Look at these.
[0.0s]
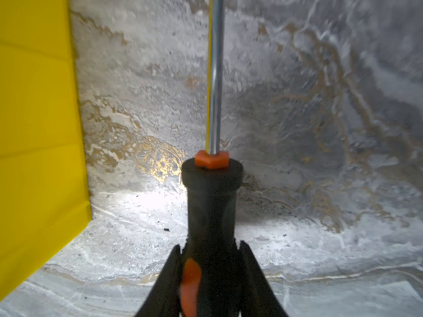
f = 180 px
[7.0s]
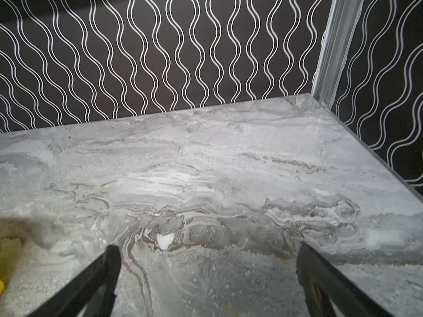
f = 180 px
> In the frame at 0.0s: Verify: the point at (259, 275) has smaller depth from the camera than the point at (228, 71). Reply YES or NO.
YES
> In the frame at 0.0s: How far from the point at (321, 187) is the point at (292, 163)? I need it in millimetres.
24 mm
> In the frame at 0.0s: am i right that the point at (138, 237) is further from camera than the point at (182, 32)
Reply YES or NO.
YES
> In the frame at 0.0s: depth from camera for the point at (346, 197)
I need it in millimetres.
114 mm
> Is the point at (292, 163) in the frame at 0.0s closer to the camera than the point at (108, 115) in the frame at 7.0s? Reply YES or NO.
YES
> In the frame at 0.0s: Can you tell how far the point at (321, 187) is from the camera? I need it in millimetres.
114 mm
